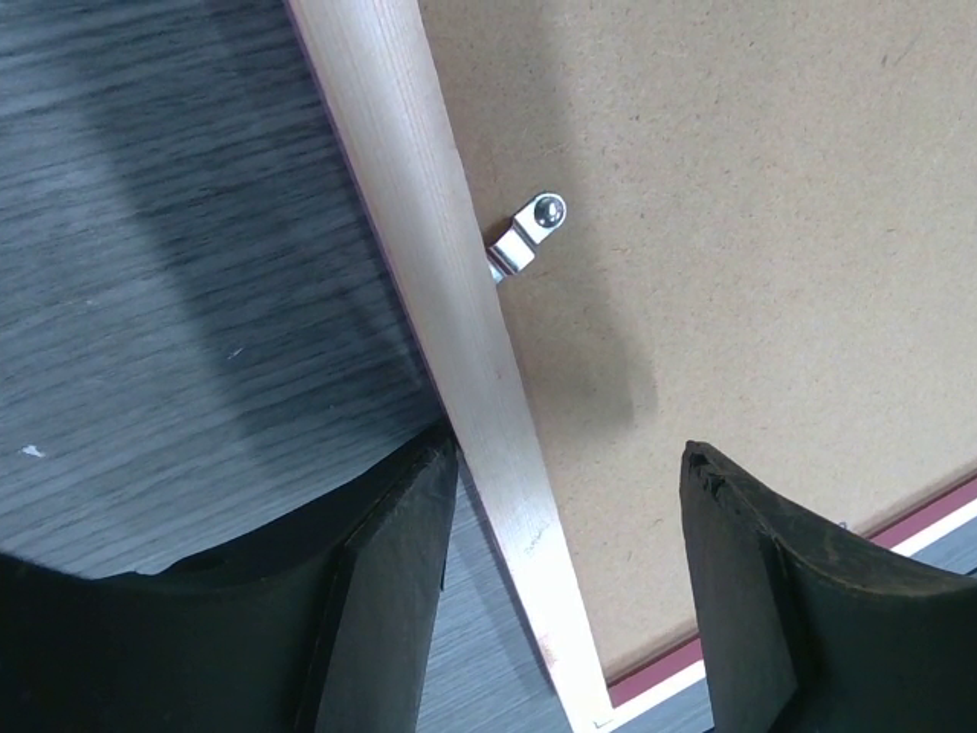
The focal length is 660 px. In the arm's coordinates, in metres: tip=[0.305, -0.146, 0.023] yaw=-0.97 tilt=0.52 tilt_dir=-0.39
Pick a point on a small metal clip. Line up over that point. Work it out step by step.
Small metal clip: at (539, 217)
Going straight down, the gripper lands at: (543, 419)
Offset right in the picture: about 0.000 m
Offset up in the picture: about 0.051 m
Picture right, in the arm's axes = (cos(yaw), sin(yaw)) = (cos(-0.97), sin(-0.97)) = (0.565, -0.825)
Picture up, in the arm's axes = (-sin(yaw), cos(yaw)) = (0.825, 0.565)
Move = offset right * picture right + offset up * picture up = 0.000 * (0.565, -0.825) + 0.051 * (0.825, 0.565) = (0.042, 0.029) m
New position = tip + move = (0.305, -0.146) + (0.042, 0.029) = (0.347, -0.117) m
Length of the move = sqrt(0.042^2 + 0.029^2) = 0.051 m
Lined up already (within 0.02 m)? 0.051 >= 0.02, so no
